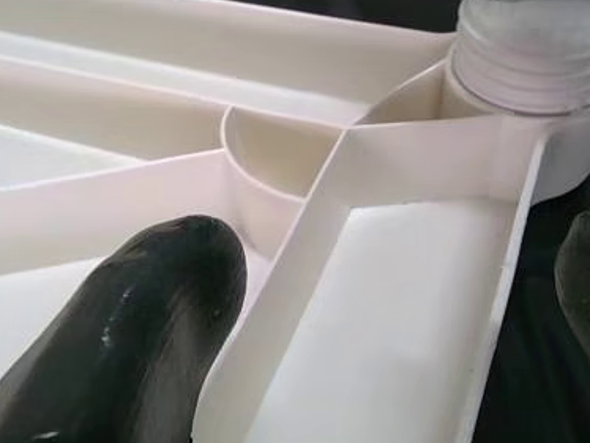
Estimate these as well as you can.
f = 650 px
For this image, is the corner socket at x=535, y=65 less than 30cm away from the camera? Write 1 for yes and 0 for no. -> 1
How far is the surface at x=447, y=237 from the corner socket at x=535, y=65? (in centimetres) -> 5.5
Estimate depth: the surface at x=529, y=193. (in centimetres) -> 17.4
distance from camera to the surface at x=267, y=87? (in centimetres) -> 23.5
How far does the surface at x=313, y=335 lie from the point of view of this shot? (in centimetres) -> 17.0
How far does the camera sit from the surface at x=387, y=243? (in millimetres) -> 190
